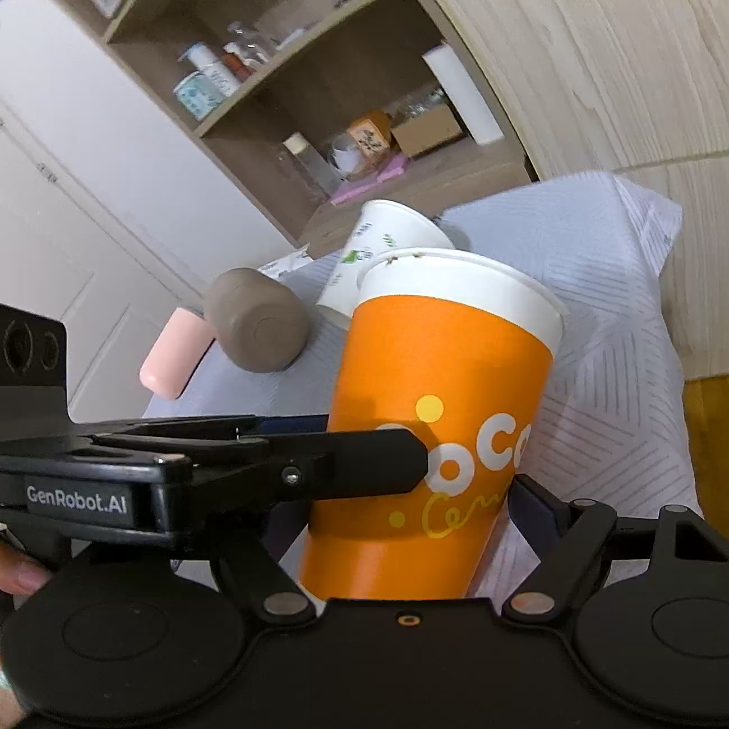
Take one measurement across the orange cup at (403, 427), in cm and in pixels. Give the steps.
Real size ≈ 6.5 cm
Endpoints: (331, 411), (522, 453)
Size in the image = √((522 - 331)² + (453 - 411)²) = 196 px
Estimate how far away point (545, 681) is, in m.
0.04
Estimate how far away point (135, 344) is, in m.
1.23
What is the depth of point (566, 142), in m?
0.44
